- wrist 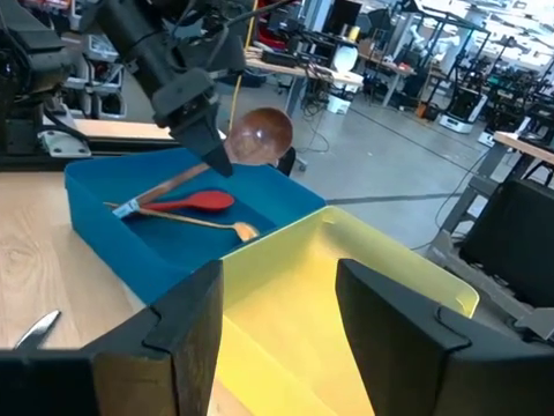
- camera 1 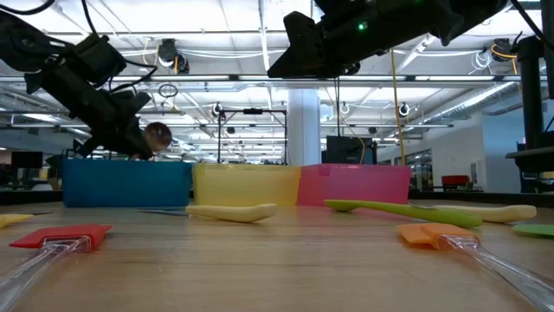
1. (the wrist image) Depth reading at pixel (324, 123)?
471.2cm
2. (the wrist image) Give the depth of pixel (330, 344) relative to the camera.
36.1cm
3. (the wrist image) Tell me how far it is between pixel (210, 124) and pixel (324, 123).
449.3cm
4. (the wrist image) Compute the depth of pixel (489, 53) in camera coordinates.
530.5cm
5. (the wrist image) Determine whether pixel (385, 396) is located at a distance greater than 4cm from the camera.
yes
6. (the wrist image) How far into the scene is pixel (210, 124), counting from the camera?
37.2cm
